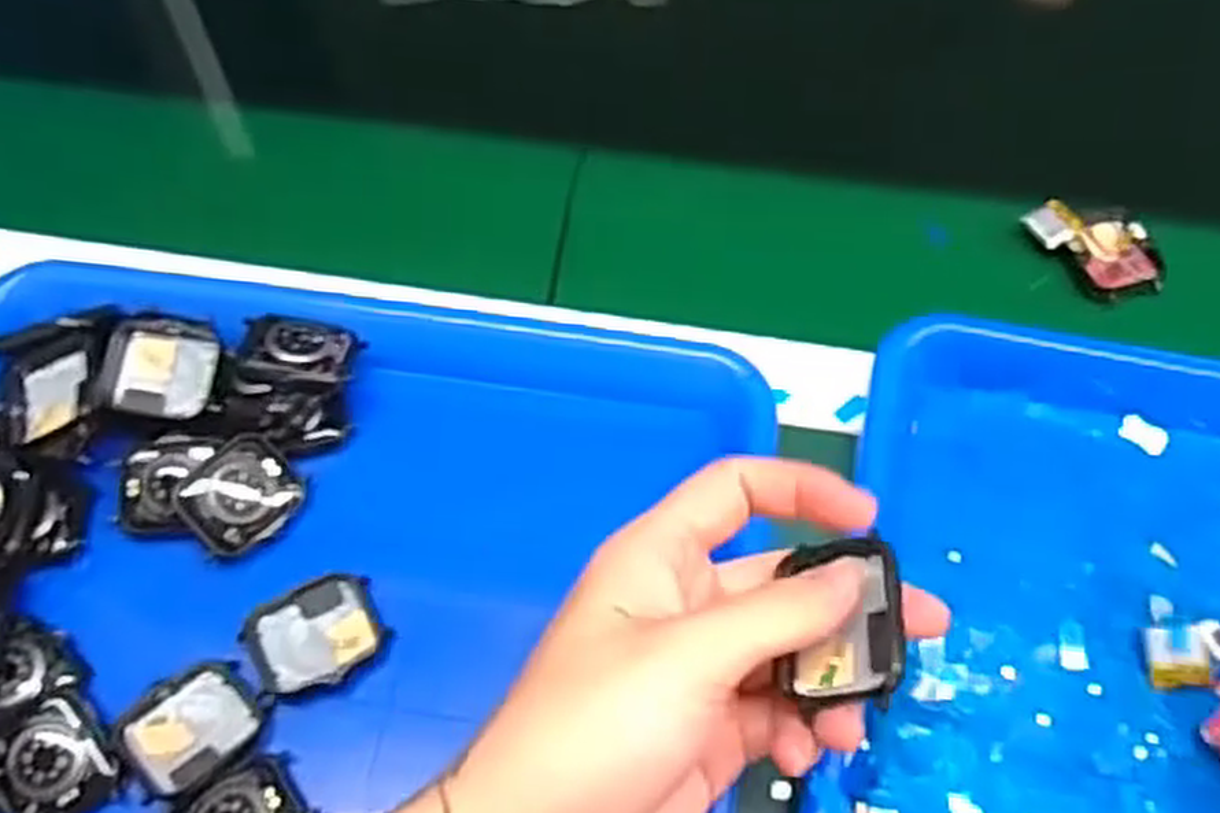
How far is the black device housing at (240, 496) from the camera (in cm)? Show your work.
Edges: (195, 537), (285, 457)
Actual span ≈ 4.6 cm
Span in pixels = √((285 - 195)² + (537 - 457)²) = 120 px
Focal length ≈ 1090 px
Depth = focal length · actual span / span in pixels = 1090 · 4.6 / 120 = 41.8 cm
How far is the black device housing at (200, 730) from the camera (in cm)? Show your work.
Edges: (133, 769), (247, 683)
Actual span ≈ 4.9 cm
Span in pixels = √((247 - 133)² + (769 - 683)²) = 143 px
Depth = focal length · actual span / span in pixels = 1090 · 4.9 / 143 = 37.3 cm
